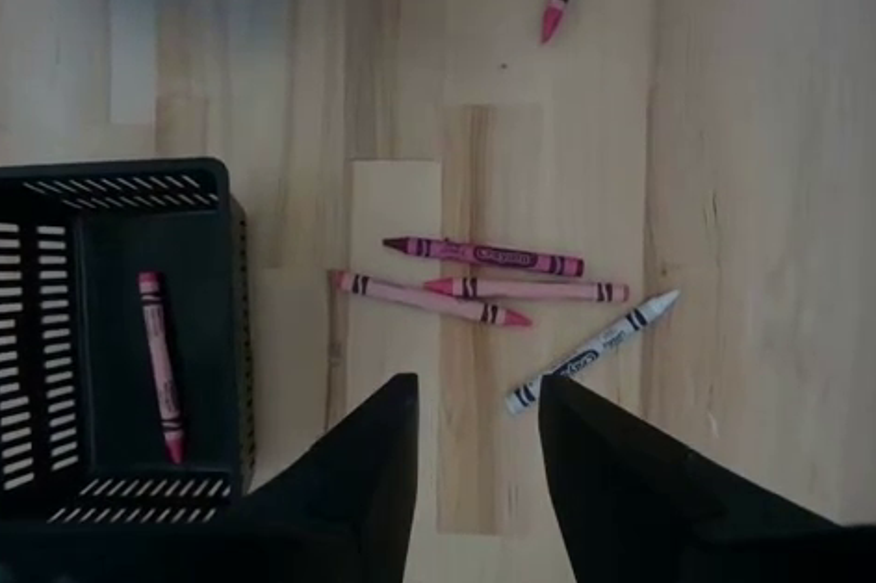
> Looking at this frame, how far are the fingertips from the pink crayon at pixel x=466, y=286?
6.5 inches
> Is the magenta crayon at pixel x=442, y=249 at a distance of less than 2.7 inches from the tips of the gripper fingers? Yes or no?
No
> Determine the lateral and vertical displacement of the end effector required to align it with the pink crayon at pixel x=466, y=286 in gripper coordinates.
0.1 inches right, then 1.3 inches down
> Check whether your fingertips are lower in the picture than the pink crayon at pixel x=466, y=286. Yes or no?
Yes
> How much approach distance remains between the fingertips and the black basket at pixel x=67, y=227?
7.1 inches
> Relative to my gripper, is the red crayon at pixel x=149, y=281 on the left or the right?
Left
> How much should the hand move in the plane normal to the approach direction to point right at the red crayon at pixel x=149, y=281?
5.7 inches left, then 1.3 inches down
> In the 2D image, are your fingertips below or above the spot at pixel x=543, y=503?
Above
